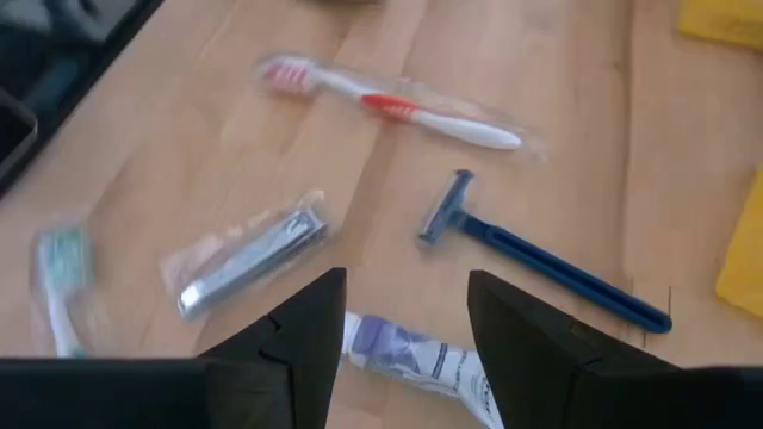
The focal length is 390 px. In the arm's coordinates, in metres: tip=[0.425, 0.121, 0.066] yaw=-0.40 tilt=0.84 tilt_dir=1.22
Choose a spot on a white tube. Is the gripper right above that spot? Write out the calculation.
White tube: at (410, 356)
Where the gripper would land: (411, 325)
Offset right in the image ~ -0.001 m
Offset up in the image ~ -0.012 m
Image right, in the arm's axes = (cos(yaw), sin(yaw)) = (cos(-0.40), sin(-0.40)) = (0.921, -0.389)
Image up, in the arm's axes = (-sin(yaw), cos(yaw)) = (0.389, 0.921)
Move = offset right * image right + offset up * image up = -0.001 * (0.921, -0.389) + (-0.012) * (0.389, 0.921) = (-0.006, -0.011) m
New position = tip + move = (0.425, 0.121) + (-0.006, -0.011) = (0.419, 0.110) m
Length of the move = sqrt((-0.006)**2 + (-0.011)**2) = 0.013 m
Lined up (within 0.02 m)? 0.013 < 0.02, so yes
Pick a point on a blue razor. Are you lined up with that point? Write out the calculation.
Blue razor: at (538, 257)
Where the gripper would land: (411, 325)
Offset right in the image ~ 0.061 m
Offset up in the image ~ 0.033 m
Image right, in the arm's axes = (cos(yaw), sin(yaw)) = (cos(-0.40), sin(-0.40)) = (0.921, -0.389)
Image up, in the arm's axes = (-sin(yaw), cos(yaw)) = (0.389, 0.921)
Move = offset right * image right + offset up * image up = 0.061 * (0.921, -0.389) + 0.033 * (0.389, 0.921) = (0.069, 0.007) m
New position = tip + move = (0.425, 0.121) + (0.069, 0.007) = (0.494, 0.128) m
Length of the move = sqrt(0.069**2 + 0.007**2) = 0.069 m
Lined up (within 0.02 m)? 0.069 >= 0.02, so no
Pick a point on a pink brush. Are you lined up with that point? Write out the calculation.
Pink brush: at (388, 106)
Where the gripper would land: (411, 325)
Offset right in the image ~ -0.009 m
Offset up in the image ~ 0.129 m
Image right, in the arm's axes = (cos(yaw), sin(yaw)) = (cos(-0.40), sin(-0.40)) = (0.921, -0.389)
Image up, in the arm's axes = (-sin(yaw), cos(yaw)) = (0.389, 0.921)
Move = offset right * image right + offset up * image up = -0.009 * (0.921, -0.389) + 0.129 * (0.389, 0.921) = (0.042, 0.122) m
New position = tip + move = (0.425, 0.121) + (0.042, 0.122) = (0.467, 0.243) m
Length of the move = sqrt(0.042**2 + 0.122**2) = 0.129 m
Lined up (within 0.02 m)? 0.129 >= 0.02, so no
